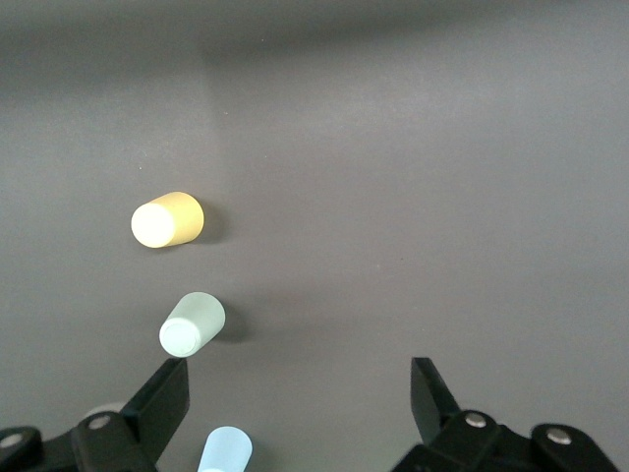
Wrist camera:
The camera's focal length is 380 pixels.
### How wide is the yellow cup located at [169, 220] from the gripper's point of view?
about 0.067 m

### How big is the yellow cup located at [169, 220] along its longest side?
about 0.101 m

